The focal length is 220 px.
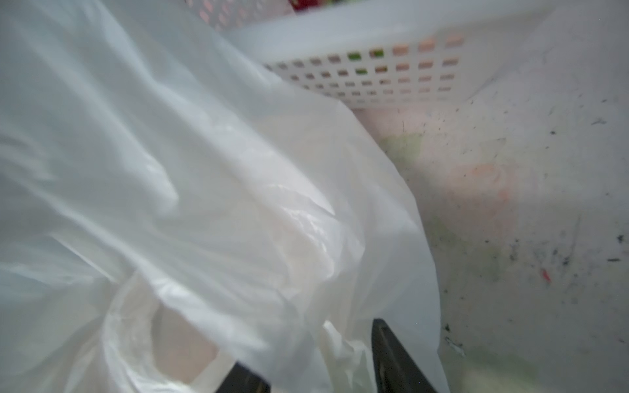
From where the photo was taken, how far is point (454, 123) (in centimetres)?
15.7

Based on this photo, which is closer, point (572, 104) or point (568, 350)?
point (568, 350)

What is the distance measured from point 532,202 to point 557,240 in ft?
0.076

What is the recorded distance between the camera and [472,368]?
0.416 ft

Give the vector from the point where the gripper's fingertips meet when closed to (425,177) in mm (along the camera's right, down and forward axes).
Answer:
(76, -69, 63)

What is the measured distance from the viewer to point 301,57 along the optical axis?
9.3cm

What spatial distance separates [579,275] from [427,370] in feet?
0.313

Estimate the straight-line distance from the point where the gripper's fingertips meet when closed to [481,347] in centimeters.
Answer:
10.3

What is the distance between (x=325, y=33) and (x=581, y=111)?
16.3cm

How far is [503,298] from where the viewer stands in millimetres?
129

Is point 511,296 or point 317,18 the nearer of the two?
point 317,18

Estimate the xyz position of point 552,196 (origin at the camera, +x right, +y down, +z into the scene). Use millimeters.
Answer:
(137, -6, 130)

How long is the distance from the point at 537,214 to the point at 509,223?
15 mm

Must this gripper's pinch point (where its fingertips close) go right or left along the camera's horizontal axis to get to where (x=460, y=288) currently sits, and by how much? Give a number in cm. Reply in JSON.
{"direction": "right", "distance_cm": 8.8}

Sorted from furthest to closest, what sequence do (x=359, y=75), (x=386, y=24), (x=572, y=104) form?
(x=572, y=104) → (x=359, y=75) → (x=386, y=24)

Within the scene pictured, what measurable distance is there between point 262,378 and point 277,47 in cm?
11.5

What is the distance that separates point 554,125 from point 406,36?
126 mm

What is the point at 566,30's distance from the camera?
144 mm

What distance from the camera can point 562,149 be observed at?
13.2 centimetres

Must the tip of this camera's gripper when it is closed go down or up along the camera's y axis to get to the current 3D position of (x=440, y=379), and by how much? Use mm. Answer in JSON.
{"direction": "down", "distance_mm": 44}

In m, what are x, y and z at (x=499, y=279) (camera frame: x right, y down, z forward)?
(0.106, 0.041, 0.131)

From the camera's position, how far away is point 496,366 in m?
0.124

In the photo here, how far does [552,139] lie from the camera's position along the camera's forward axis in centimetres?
13.5

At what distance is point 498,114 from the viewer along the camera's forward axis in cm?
14.8

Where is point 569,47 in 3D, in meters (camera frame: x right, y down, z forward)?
(0.159, -0.096, 0.142)

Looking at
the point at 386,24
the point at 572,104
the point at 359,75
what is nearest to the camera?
the point at 386,24

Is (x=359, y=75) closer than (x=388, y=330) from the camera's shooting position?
No
